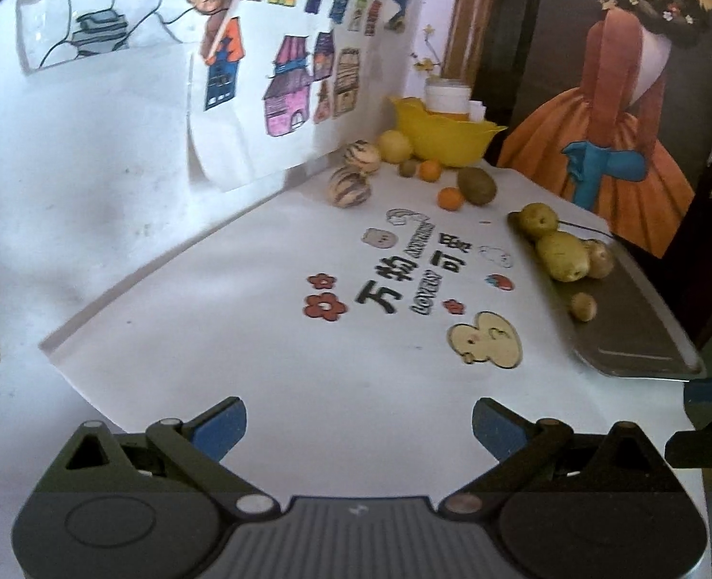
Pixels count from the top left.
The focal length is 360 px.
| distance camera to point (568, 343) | 10.5 inches. |
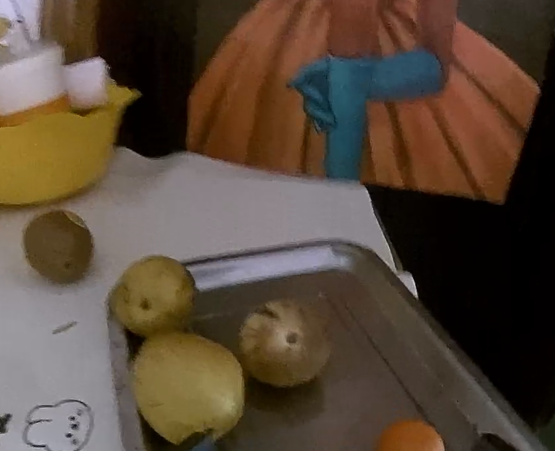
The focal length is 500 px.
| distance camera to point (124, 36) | 27.2 inches. |
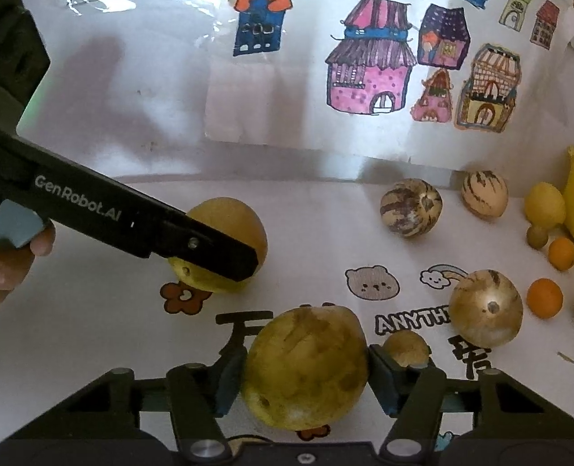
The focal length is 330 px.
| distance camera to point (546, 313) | 7.9 inches. |
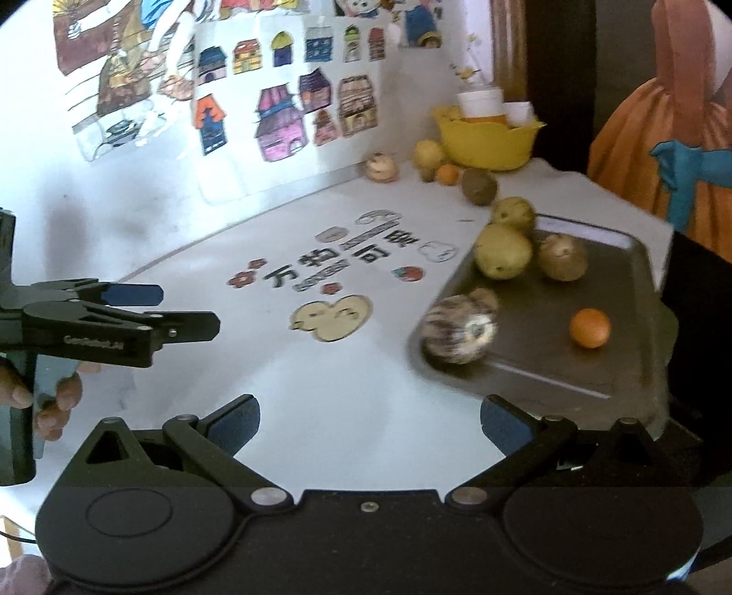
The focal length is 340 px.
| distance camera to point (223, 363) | 10.5 inches. |
